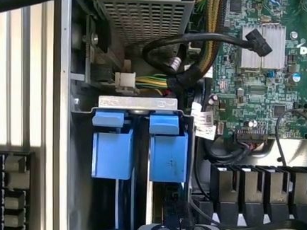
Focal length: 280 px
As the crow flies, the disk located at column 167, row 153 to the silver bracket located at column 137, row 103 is 1.3 inches.
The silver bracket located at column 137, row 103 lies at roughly 6.2 inches from the camera.
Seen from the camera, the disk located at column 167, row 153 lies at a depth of 6.2 inches.
